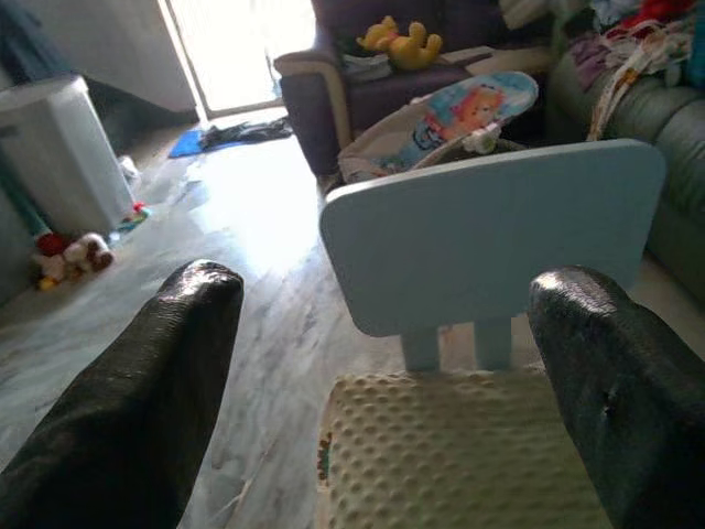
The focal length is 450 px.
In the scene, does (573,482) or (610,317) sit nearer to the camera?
(610,317)

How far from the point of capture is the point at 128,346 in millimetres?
67

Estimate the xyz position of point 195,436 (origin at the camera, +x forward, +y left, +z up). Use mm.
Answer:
(78, 28, -30)

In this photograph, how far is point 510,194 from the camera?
470mm

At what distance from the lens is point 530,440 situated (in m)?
0.457

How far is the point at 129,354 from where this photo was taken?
65mm

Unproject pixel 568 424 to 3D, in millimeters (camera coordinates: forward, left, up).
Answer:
(89, -42, -32)

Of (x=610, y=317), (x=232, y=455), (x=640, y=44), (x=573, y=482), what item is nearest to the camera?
(x=610, y=317)

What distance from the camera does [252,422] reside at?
1010 mm

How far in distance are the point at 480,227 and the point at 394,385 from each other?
214mm

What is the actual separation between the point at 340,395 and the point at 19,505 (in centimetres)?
50.1

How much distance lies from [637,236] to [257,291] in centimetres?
107.4

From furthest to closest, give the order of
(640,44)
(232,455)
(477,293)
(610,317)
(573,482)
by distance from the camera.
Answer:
(640,44) → (232,455) → (477,293) → (573,482) → (610,317)

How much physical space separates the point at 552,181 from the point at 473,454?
291mm

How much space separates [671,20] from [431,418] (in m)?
1.231

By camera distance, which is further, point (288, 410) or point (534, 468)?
point (288, 410)

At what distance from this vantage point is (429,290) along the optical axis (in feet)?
1.686

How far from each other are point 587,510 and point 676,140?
88.1 centimetres

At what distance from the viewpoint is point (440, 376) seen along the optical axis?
0.545 metres

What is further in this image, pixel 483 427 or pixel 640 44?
pixel 640 44

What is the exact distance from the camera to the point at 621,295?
84 mm

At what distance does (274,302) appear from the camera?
4.323ft

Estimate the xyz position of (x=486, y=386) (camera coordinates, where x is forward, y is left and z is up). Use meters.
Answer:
(0.520, -0.148, -0.141)
